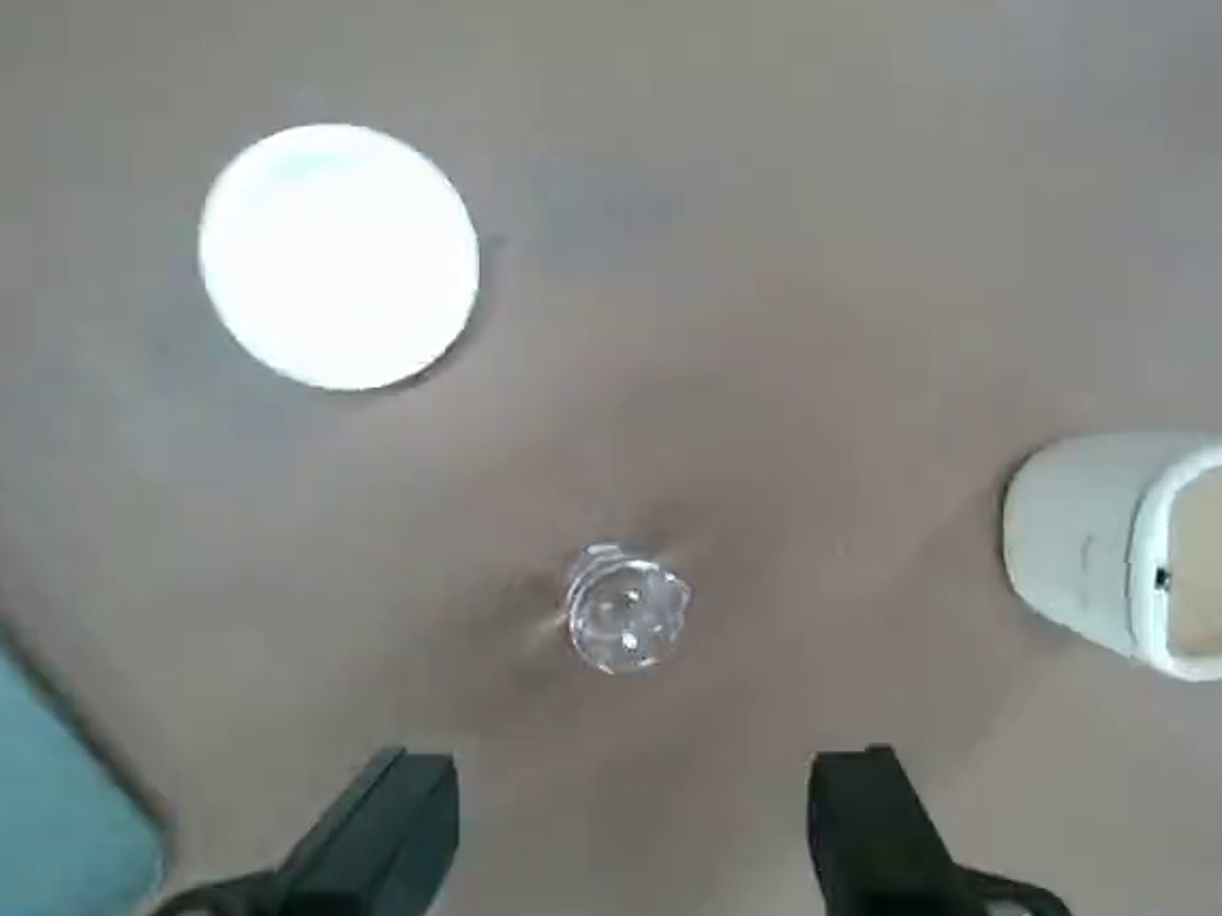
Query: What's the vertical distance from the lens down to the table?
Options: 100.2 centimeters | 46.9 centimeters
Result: 46.9 centimeters
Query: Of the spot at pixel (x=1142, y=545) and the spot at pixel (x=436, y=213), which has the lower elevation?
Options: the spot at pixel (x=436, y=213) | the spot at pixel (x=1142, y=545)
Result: the spot at pixel (x=436, y=213)
